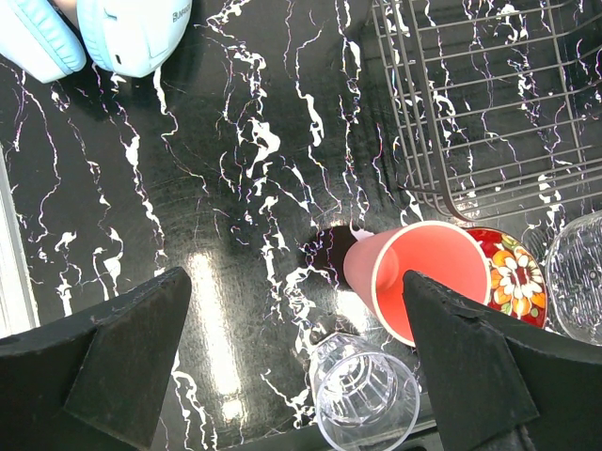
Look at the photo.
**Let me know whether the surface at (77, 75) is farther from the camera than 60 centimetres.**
No

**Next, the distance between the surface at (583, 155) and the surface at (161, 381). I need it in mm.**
roughly 486 millimetres

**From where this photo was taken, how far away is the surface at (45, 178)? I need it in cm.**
It's about 33 centimetres away.

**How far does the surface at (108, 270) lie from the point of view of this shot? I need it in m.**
Its depth is about 0.34 metres.

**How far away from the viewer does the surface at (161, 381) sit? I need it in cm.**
Depth: 12 centimetres.

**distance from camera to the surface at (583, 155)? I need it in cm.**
41 centimetres, roughly.

